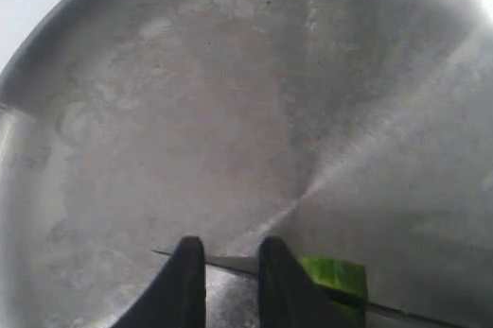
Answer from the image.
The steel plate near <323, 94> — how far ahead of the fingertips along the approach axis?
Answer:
9.4 centimetres
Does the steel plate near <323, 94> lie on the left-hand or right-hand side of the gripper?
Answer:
right
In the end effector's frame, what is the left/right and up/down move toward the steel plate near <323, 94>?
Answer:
4.0 centimetres right and 2.3 centimetres up
